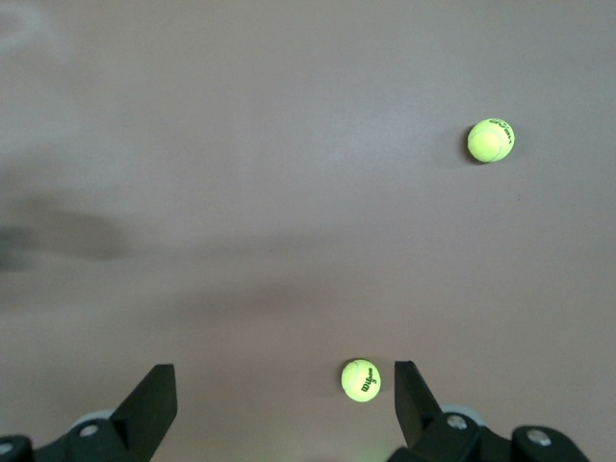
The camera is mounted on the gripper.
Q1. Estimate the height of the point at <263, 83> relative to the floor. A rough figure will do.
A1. Its height is 0 centimetres.

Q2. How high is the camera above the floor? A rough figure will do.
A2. The camera is at 64 centimetres.

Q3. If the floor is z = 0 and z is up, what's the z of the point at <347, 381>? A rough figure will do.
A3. It's 4 centimetres up.

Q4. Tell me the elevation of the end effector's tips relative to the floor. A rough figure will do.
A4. I'd estimate 49 centimetres.

